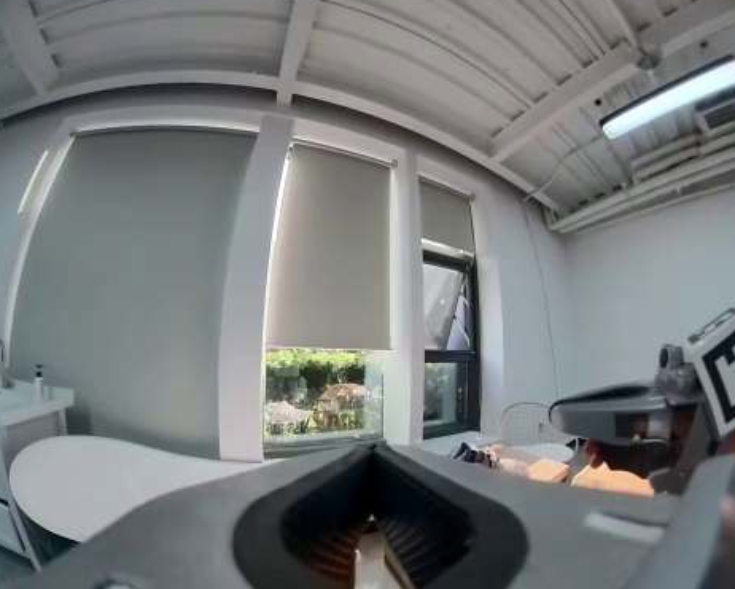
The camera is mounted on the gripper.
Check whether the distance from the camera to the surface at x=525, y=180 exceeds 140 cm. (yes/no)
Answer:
yes
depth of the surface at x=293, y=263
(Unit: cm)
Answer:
137.2 cm
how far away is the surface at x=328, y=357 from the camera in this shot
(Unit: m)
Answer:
1.516 m
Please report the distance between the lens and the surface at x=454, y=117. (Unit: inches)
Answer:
64.3 in
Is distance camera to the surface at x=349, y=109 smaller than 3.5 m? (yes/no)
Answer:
yes
